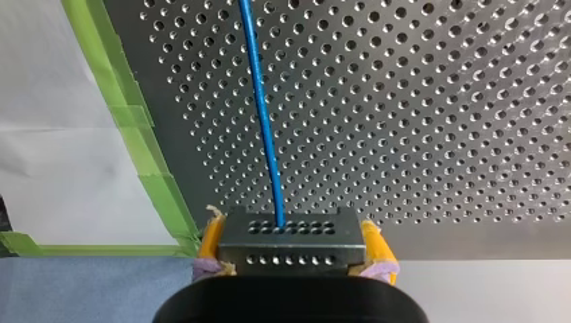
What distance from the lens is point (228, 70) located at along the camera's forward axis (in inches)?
14.54

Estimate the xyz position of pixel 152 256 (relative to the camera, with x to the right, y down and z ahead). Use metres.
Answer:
(-0.211, 0.131, 0.639)

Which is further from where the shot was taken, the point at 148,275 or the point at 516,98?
the point at 148,275

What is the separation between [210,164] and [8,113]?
24.3 cm

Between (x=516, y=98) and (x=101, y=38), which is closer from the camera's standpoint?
(x=516, y=98)

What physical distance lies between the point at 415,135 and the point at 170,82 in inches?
9.33

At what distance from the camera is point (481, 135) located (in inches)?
14.56

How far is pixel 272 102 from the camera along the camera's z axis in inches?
15.02

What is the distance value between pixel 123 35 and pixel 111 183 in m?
0.202

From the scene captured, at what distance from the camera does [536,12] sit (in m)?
0.298

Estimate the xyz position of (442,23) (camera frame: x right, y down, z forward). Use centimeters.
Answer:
(12.0, -11.5, 31.4)

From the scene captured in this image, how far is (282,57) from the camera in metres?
0.354

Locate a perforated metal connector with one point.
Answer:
(290,244)

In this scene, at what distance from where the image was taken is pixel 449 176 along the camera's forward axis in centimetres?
40.5

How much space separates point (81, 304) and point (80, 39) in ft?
1.623

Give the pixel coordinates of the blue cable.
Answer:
[263, 121]

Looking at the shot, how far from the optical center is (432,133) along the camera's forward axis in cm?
37.6

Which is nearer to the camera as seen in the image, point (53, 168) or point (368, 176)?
point (368, 176)

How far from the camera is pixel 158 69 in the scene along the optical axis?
1.241 feet
